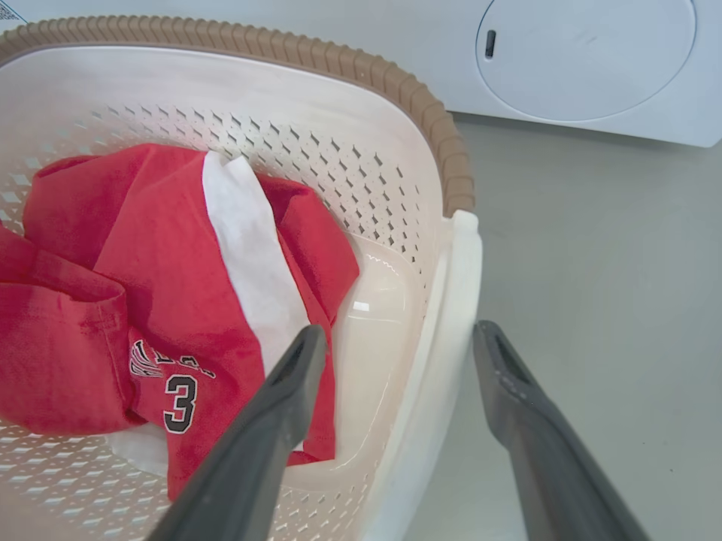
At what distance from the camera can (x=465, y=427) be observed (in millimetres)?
232

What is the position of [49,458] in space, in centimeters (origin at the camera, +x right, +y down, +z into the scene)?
(-16.5, 10.0, 20.3)

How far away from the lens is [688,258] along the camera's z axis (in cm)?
23.4

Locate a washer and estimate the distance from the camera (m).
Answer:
(587, 61), 0.189 m

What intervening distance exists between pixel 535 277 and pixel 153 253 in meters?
0.240

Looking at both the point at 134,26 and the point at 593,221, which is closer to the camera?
the point at 134,26

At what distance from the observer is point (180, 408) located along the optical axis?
0.632 ft

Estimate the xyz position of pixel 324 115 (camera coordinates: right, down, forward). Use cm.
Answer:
(-1.5, -6.7, 16.0)

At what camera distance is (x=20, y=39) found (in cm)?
17.2

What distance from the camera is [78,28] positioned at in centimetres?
16.6

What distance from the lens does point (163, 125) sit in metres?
0.209

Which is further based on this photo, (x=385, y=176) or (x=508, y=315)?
(x=508, y=315)

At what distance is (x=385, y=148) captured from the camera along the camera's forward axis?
0.157m

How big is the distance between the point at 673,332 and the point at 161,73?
1.090ft

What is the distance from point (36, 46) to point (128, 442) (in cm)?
20.8

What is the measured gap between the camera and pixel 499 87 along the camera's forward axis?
23.4cm

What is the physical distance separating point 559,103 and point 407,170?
0.470ft
